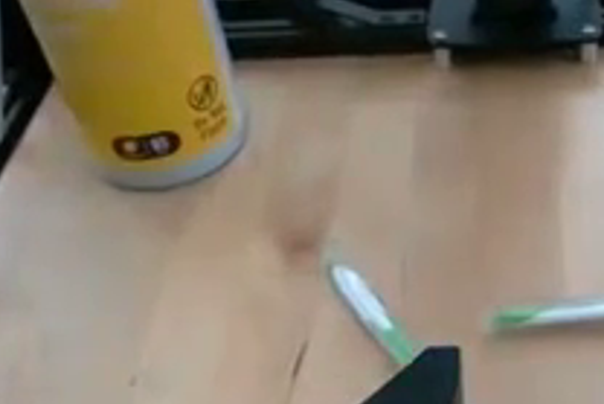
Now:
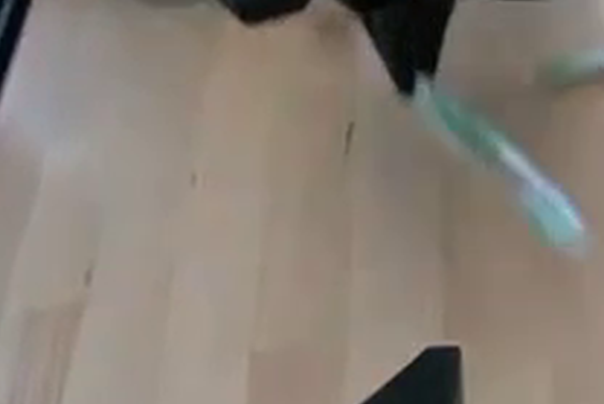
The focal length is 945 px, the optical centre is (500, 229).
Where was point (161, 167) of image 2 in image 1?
[101, 364]
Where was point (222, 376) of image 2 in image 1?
out of view
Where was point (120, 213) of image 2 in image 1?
out of view
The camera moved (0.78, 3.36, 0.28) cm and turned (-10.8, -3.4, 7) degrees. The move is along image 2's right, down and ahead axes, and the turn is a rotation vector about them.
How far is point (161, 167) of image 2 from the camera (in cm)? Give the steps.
Match in image 1: (101, 364)
Lens distortion: small
With the camera's turn undone = (101, 364) rotated by (10.8, 3.4, -7) degrees = (178, 227)
Shift in y = 227 − 167 = 60 px
Pixels from centre = 227 − 229 = -2 px
Depth = (focal length × move down − pixels from centre × move ahead) / shift = (945 × 3.36 − (-2) × 0.28) / 60 = (3175.2 − (-0.56)) / 60 = 3175.76 / 60 = 52.9 cm
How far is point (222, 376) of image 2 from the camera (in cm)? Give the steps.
Match in image 1: out of view, so can't triangulate
Depth ≈ 44.3 cm
